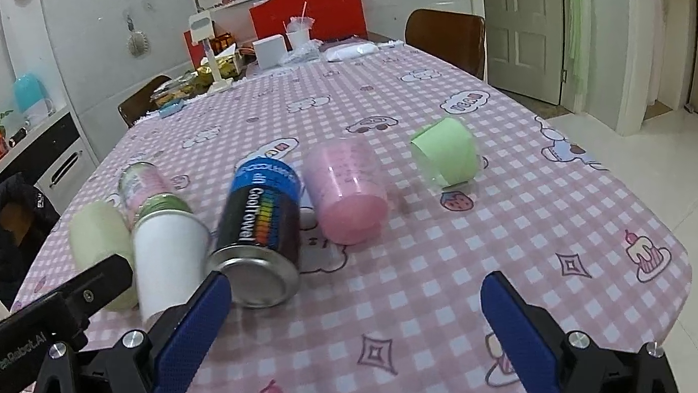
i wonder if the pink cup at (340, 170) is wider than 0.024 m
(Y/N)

Y.

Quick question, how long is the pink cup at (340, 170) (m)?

0.088 m.

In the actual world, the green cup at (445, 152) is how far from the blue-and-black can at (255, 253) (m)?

0.170 m.

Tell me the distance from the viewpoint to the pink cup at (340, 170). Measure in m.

0.240 m.

